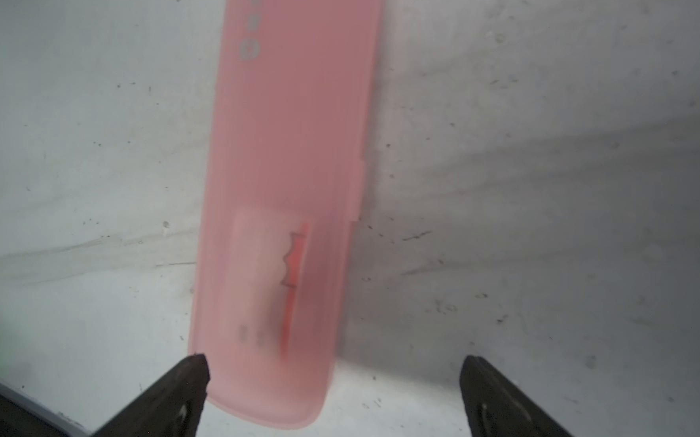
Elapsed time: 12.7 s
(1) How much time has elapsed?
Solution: The elapsed time is 12.7 s.
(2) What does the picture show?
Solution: A long, translucent pinkish plastic item lies on a pale, marked surface, with two dark gripper tips at the bottom edge.
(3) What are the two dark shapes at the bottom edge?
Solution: The gripper's fingertips
(4) Depth order question: does the point at x=83, y=287 come after the point at x=358, y=372 going away from the camera? Answer yes or no.
Solution: Yes.
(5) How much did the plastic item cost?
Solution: The photo can't tell me what it cost.
(6) The point at x=165, y=173 is how far from the camera? Measure in millimeters. Reply in plain English.
Solution: Around 145 mm.
